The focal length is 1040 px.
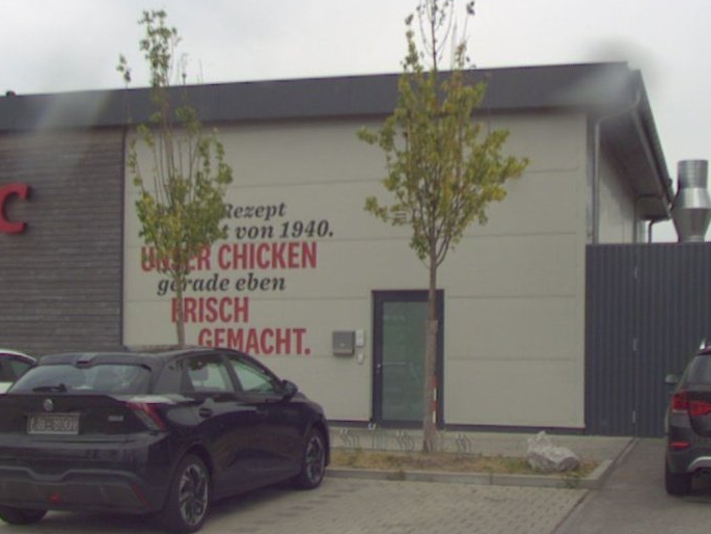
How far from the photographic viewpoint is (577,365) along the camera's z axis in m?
16.6

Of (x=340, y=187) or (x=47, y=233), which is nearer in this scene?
(x=340, y=187)

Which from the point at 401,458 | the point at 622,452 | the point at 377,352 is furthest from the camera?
the point at 377,352

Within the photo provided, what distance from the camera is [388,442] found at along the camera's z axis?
52.5ft

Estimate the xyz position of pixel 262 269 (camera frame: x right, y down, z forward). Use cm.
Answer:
(-167, 5, 1859)

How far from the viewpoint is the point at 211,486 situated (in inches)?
334

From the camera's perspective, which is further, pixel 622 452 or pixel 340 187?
pixel 340 187

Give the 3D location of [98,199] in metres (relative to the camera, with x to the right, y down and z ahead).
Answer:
(-4.91, -1.24, 19.77)

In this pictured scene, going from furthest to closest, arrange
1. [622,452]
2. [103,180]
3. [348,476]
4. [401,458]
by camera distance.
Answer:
[103,180], [622,452], [401,458], [348,476]

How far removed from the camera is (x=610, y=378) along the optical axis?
54.1ft

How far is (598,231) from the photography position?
16.8 metres

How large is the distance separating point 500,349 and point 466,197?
503 cm

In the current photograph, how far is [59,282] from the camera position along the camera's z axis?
19902 mm

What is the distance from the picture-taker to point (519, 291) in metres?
17.0

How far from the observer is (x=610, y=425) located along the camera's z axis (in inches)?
645

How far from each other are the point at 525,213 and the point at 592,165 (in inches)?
50.3

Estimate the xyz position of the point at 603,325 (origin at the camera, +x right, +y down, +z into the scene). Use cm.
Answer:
(397, 93, 1660)

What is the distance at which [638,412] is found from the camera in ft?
53.5

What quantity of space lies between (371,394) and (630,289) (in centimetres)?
464

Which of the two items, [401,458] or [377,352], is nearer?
[401,458]

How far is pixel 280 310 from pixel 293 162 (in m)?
2.55

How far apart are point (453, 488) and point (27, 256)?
40.1 ft

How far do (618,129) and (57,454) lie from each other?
13.4 metres
